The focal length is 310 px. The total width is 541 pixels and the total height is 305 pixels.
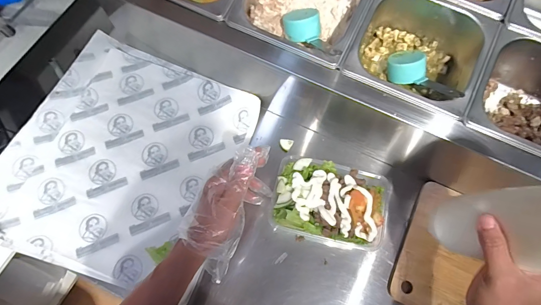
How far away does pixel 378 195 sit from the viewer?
0.461m

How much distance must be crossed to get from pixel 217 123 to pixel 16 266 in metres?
0.897

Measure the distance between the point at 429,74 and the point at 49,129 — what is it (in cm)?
64.6

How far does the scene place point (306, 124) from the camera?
0.549 m

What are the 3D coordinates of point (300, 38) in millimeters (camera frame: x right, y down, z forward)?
(45, -167, 467)

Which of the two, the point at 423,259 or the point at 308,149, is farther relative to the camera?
the point at 308,149

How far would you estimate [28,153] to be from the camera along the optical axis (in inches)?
21.10

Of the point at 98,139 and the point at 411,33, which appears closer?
the point at 411,33

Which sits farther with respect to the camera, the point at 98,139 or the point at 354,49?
the point at 98,139

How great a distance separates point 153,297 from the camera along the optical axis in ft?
1.138

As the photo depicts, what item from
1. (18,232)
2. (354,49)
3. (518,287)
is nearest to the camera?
(518,287)

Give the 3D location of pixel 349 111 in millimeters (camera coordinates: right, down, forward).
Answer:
(137, -70, 536)

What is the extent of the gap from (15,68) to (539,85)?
0.946 meters

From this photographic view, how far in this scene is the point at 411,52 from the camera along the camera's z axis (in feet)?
1.553

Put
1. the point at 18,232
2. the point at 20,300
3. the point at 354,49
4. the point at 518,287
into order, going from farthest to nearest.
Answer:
the point at 20,300, the point at 18,232, the point at 354,49, the point at 518,287

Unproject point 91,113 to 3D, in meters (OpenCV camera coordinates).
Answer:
(-0.311, -0.066, 0.562)

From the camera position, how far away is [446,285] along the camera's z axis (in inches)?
17.80

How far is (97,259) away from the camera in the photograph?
47.8cm

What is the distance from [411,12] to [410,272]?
394 mm

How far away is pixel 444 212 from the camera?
1.210 ft

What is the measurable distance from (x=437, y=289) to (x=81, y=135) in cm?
62.8

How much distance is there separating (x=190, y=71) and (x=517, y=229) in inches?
20.80

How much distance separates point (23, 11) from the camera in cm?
60.8
